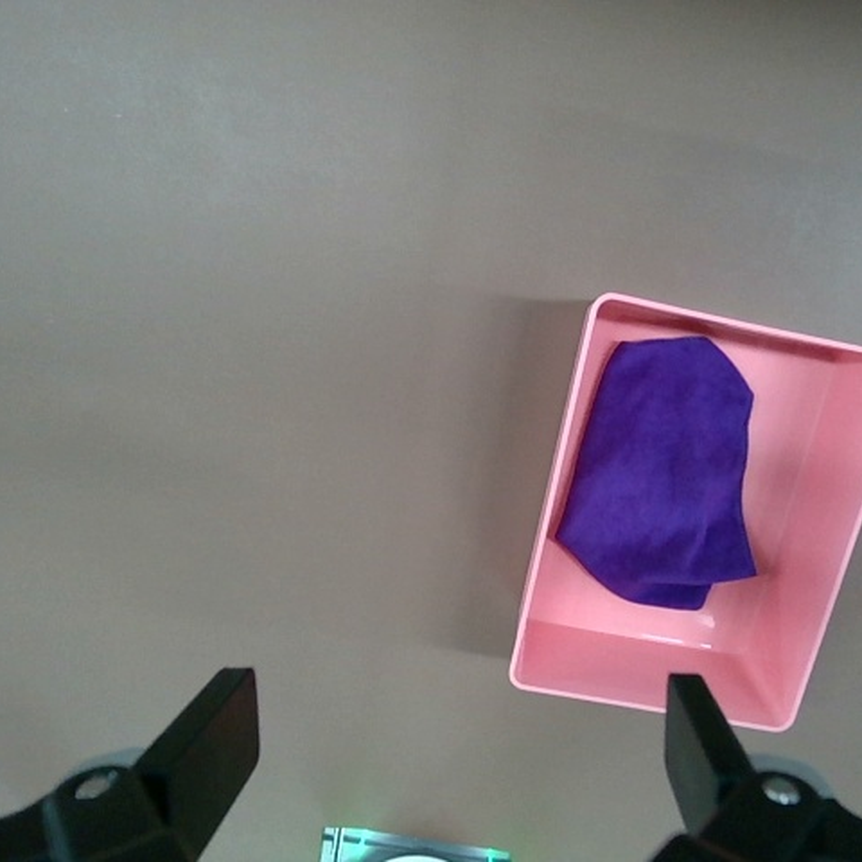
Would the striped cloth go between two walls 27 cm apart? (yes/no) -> I don't see the striped cloth anywhere in the frame.
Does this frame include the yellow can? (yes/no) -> No
